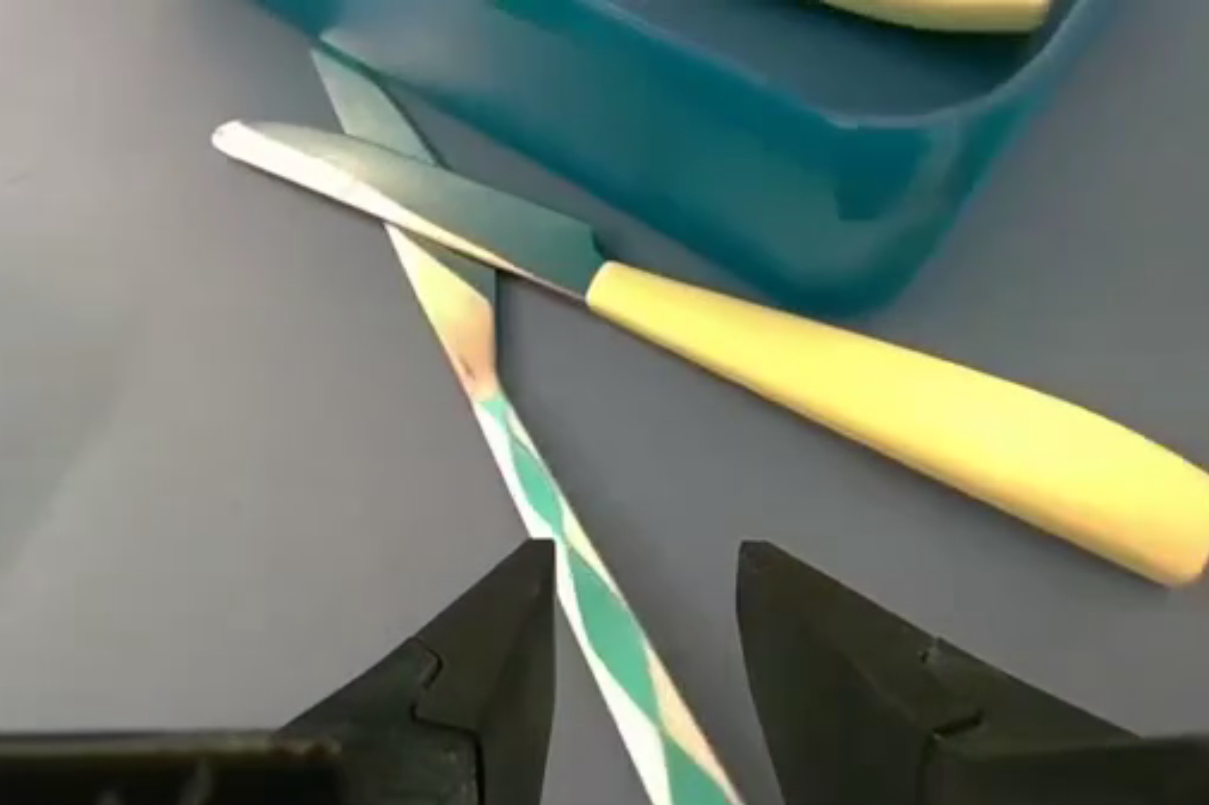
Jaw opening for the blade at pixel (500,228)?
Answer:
about 0.5 in
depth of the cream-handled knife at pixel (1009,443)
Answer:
about 4.5 in
